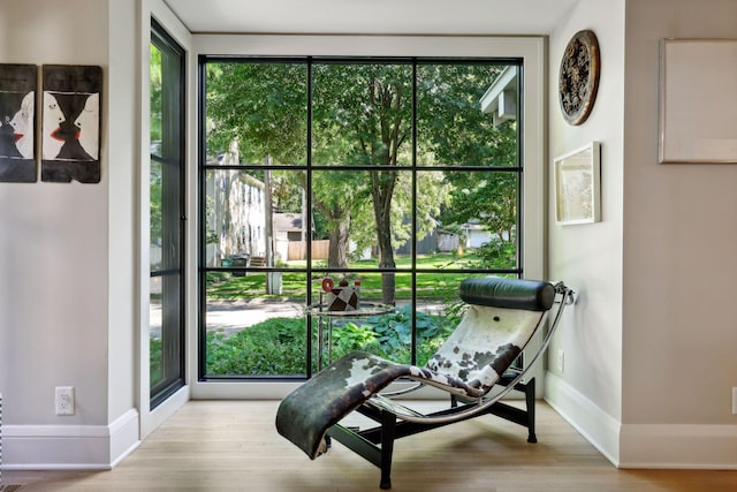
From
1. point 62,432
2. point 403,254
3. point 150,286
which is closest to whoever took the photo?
point 62,432

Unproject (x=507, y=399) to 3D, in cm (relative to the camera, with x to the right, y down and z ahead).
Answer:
(96, 106, 356)

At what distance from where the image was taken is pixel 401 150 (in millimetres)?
3658

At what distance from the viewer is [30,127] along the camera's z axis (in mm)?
2482

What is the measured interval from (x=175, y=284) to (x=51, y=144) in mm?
1226

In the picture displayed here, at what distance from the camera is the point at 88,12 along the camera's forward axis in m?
2.48

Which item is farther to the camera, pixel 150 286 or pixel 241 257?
pixel 241 257

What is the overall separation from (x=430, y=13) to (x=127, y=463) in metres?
3.06

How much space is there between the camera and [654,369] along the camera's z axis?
2.53 meters

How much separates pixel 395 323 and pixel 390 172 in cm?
108

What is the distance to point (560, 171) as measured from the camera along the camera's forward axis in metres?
3.26

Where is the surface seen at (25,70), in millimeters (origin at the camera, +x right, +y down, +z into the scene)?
(-1652, -844, 2479)

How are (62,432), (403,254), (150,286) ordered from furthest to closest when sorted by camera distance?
1. (403,254)
2. (150,286)
3. (62,432)

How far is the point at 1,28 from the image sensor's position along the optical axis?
2.47 metres

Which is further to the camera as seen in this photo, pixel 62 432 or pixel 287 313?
pixel 287 313

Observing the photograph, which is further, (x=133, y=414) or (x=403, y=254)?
(x=403, y=254)

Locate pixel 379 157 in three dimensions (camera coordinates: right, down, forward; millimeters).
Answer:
(78, -631, 3658)

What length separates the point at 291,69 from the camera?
3.64m

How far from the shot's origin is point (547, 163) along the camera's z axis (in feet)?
11.7

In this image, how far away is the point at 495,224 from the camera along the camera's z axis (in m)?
3.68

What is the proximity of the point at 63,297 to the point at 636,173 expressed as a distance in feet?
9.38

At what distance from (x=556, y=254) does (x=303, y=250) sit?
5.67ft

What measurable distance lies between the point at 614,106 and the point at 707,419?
162 cm
